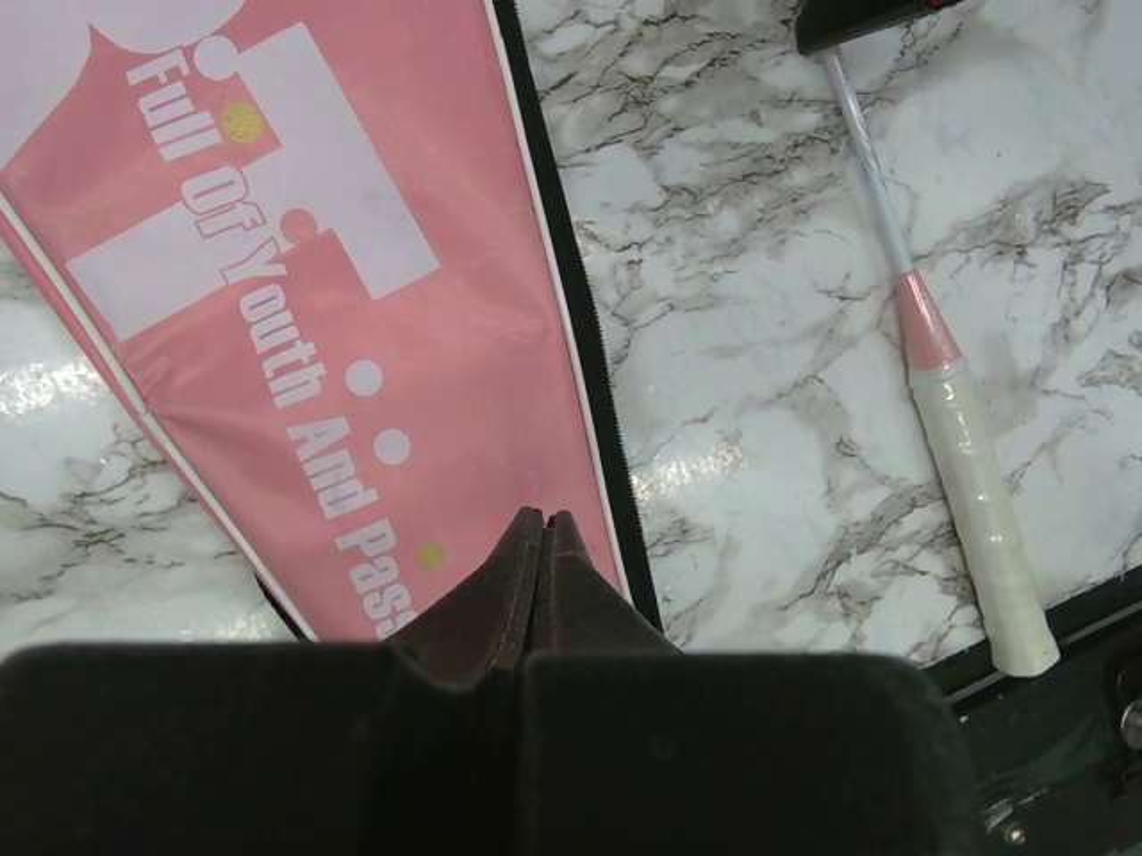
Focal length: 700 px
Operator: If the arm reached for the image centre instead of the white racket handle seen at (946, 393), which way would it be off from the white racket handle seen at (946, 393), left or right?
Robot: left
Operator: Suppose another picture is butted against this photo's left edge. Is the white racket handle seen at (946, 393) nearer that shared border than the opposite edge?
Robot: no
